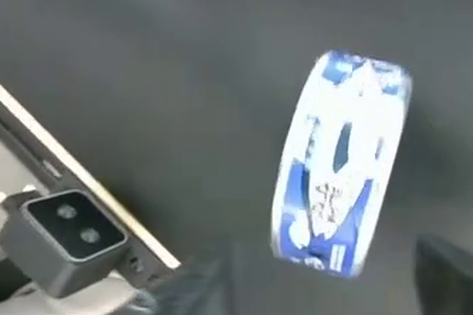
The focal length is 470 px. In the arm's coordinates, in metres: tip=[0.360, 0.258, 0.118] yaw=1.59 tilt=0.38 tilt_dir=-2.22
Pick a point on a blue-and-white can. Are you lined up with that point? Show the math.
Blue-and-white can: at (341, 161)
Going straight down, the gripper lands at: (364, 225)
Offset right in the picture ≈ -0.007 m
Offset up in the picture ≈ 0.020 m
Picture right, in the arm's axes = (cos(yaw), sin(yaw)) = (cos(1.59), sin(1.59)) = (-0.019, 1.000)
Picture up, in the arm's axes = (-sin(yaw), cos(yaw)) = (-1.000, -0.019)
Move = offset right × picture right + offset up × picture up = -0.007 × (-0.019, 1.000) + 0.020 × (-1.000, -0.019) = (-0.020, -0.007) m
New position = tip + move = (0.360, 0.258) + (-0.020, -0.007) = (0.340, 0.251) m
Length of the move = √((-0.020)² + (-0.007)²) = 0.021 m
Lined up (within 0.02 m)? 0.021 ≥ 0.02, so no
